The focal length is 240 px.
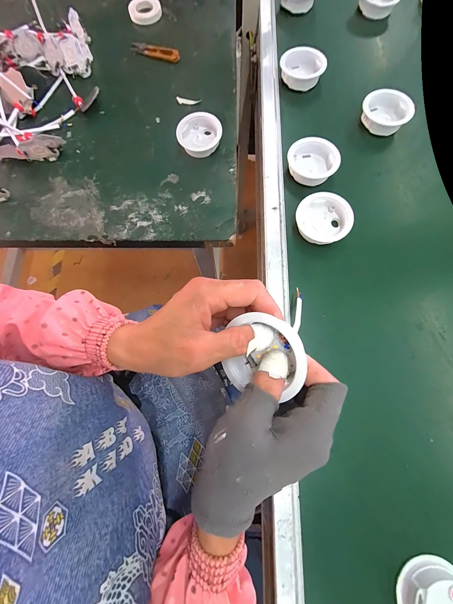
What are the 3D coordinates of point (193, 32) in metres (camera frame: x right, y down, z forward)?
(-0.068, -0.556, 0.493)

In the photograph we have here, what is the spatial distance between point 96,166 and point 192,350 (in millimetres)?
403

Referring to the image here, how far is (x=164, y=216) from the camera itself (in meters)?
0.381

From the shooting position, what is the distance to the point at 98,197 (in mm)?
389

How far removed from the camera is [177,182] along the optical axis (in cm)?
39.5

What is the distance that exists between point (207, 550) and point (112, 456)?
10.4 cm

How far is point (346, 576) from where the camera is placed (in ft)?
2.324

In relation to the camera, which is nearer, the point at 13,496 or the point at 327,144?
the point at 13,496

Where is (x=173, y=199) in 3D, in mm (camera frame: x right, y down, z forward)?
(-85, -165, 386)

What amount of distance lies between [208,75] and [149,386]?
1.852 ft

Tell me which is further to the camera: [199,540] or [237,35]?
[237,35]

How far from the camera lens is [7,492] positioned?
0.137 meters

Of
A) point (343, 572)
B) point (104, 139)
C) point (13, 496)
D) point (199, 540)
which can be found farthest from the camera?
point (343, 572)

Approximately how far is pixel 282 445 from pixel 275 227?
0.877 ft

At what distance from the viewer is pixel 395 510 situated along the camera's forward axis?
0.660 metres

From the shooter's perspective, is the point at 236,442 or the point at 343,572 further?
the point at 343,572

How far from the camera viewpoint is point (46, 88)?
1.470 feet

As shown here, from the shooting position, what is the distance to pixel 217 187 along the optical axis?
39.0 cm

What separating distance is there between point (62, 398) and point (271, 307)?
181mm

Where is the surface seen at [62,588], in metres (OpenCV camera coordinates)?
(-0.100, 0.174, 0.145)

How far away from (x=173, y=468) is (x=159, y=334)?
234mm

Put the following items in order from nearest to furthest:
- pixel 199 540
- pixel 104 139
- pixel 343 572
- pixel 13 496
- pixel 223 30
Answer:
pixel 13 496 → pixel 199 540 → pixel 104 139 → pixel 223 30 → pixel 343 572

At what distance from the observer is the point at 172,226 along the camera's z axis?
1.233ft
